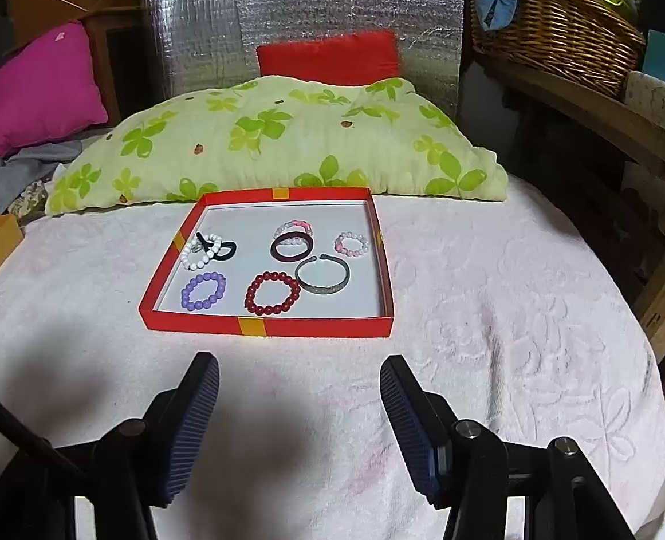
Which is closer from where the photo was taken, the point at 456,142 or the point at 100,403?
the point at 100,403

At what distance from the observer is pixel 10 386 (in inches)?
10.37

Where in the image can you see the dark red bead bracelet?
[271, 294]

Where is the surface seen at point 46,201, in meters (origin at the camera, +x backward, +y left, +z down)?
(-0.568, 0.618, -0.152)

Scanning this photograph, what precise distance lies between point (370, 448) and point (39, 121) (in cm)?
100.6

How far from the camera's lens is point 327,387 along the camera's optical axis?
1.007 feet

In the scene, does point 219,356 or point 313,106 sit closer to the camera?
point 219,356

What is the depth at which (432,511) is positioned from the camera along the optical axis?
0.727 feet

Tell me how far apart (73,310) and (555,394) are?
0.577 m

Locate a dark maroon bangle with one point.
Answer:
(290, 245)

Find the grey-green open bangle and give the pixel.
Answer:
(322, 275)

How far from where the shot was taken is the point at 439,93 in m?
0.964

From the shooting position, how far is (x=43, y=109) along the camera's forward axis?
0.607m

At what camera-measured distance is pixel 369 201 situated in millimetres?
524

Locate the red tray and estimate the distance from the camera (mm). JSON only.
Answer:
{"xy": [267, 324], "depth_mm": 336}

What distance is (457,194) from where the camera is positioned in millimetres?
574

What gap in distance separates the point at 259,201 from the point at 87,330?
1.062ft

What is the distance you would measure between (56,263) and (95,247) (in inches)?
2.90

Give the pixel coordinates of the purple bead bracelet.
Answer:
(203, 291)

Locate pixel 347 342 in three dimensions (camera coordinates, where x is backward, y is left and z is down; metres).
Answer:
(-0.347, -0.016, 0.072)

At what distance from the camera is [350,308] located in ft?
1.247

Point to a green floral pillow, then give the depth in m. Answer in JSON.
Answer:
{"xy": [279, 145], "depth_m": 0.552}
